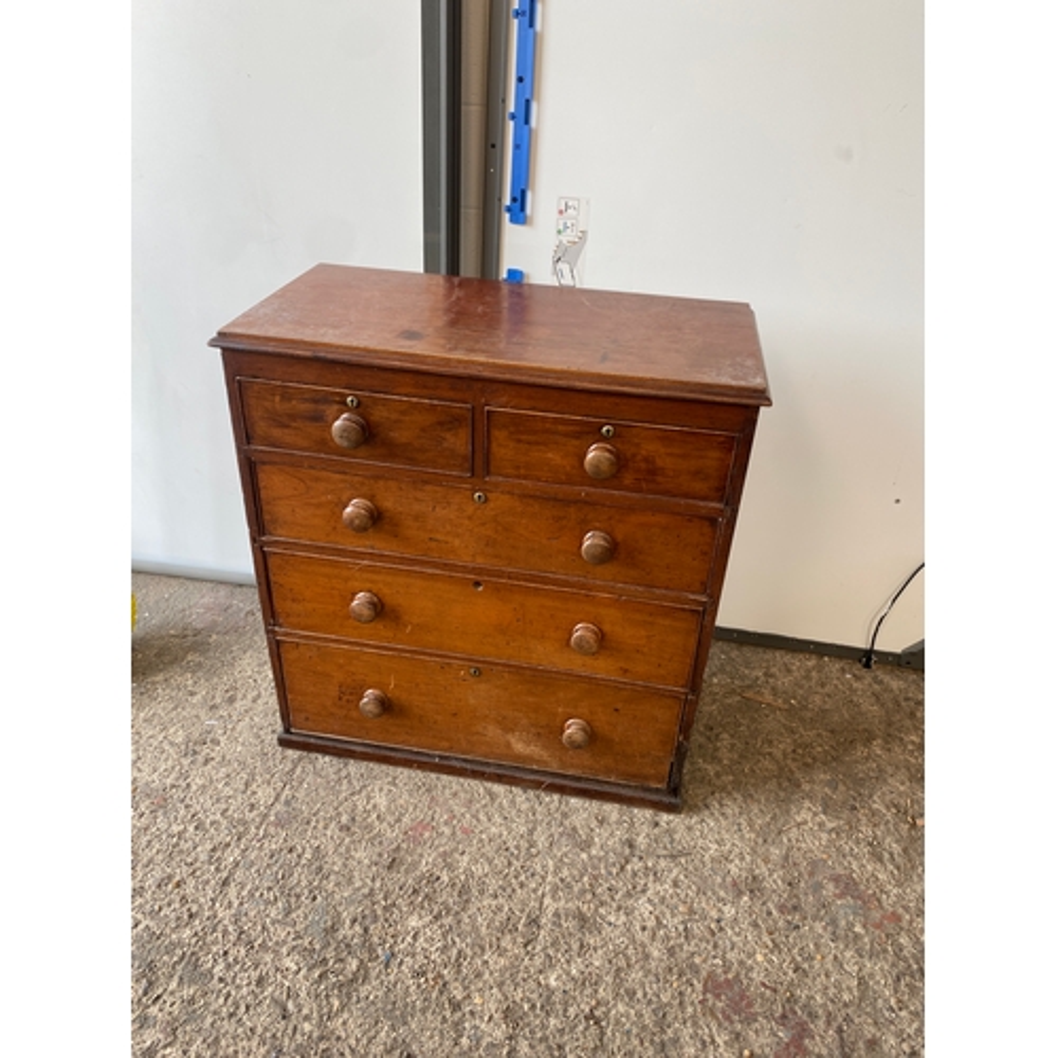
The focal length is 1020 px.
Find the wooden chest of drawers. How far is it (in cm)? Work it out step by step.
Pixel: (494, 519)
Endpoints: (312, 269), (676, 807)
Span in pixels = √((676 − 312)² + (807 − 269)²) = 650 px
True span ≈ 115.0 cm
Distance = focal length × true span / span in pixels = 1020 × 115.0 / 650 = 180.5 cm
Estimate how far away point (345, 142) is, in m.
2.11
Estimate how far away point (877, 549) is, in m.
2.34
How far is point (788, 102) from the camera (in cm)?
193.3
